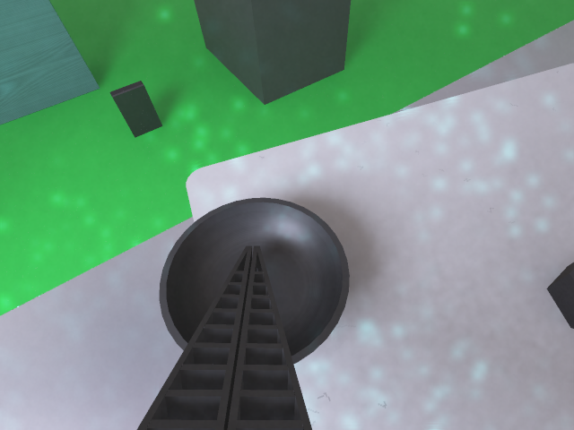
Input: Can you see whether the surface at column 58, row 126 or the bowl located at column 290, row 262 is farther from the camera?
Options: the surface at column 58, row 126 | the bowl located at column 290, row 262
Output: the surface at column 58, row 126
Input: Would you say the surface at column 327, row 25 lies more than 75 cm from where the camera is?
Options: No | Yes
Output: Yes
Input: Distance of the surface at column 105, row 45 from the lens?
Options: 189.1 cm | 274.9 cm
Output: 189.1 cm
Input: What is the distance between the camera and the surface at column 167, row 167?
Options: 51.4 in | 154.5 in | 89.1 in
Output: 51.4 in
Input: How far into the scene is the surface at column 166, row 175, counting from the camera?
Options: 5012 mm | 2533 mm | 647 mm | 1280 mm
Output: 1280 mm
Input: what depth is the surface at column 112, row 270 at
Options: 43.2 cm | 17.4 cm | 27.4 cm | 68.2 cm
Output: 17.4 cm
